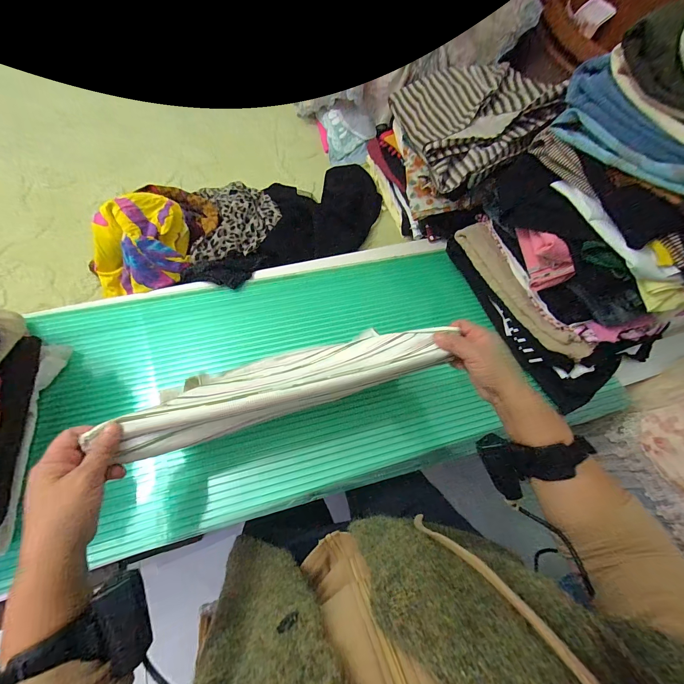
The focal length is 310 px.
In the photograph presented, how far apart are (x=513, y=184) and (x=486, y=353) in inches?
14.03

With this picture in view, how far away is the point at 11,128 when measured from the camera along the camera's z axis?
2.552ft

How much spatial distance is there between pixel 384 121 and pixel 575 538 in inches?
33.83

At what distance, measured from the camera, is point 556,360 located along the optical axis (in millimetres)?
533

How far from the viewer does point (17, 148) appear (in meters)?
0.764

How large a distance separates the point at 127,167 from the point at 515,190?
2.899 feet

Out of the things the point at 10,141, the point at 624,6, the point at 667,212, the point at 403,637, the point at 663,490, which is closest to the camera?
the point at 403,637

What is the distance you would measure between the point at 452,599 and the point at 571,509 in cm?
21.7

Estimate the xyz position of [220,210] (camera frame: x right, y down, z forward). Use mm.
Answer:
(-252, -272, 645)

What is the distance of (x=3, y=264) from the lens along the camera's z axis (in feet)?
2.100

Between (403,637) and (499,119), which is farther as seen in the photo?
(499,119)

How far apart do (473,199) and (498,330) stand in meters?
0.261

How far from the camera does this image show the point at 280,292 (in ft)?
2.130

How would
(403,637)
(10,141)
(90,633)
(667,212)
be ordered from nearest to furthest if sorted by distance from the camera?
(403,637), (90,633), (667,212), (10,141)

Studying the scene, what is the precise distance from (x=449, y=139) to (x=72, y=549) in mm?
708

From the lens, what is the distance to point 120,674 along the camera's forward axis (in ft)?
0.859

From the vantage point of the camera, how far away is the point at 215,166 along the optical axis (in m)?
0.816

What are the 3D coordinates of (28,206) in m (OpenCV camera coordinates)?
(-0.717, -0.309, 0.710)

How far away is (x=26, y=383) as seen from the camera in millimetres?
462

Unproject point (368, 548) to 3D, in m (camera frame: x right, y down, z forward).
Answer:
(0.024, 0.191, 0.288)

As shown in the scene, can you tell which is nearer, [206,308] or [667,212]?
[667,212]

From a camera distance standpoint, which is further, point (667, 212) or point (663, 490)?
point (663, 490)

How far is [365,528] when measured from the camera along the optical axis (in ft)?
1.076
